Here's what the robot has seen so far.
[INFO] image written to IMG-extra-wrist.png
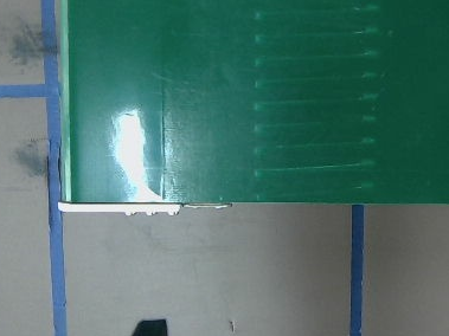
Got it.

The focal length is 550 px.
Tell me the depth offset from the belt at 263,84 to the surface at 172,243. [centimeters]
9.5 cm
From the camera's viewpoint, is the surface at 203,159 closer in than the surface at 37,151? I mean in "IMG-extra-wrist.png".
Yes
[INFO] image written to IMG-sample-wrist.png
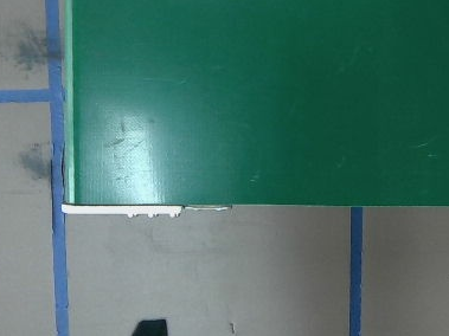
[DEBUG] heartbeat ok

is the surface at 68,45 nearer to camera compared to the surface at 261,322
Yes
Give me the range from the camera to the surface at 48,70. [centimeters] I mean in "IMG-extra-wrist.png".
43.9 cm
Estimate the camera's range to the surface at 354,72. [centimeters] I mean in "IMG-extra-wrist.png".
35.8 cm
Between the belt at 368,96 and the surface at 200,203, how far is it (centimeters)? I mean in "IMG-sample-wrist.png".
13.7 cm
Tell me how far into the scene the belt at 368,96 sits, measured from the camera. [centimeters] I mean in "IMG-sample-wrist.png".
36.7 cm
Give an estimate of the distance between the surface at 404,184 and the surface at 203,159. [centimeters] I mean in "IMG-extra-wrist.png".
13.9 cm
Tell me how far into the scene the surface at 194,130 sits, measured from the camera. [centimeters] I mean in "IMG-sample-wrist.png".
37.7 cm
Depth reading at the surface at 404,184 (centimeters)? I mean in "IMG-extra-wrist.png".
36.7 cm
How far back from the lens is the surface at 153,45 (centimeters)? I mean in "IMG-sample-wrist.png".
37.0 cm
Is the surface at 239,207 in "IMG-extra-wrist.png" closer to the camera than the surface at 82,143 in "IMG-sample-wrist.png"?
No
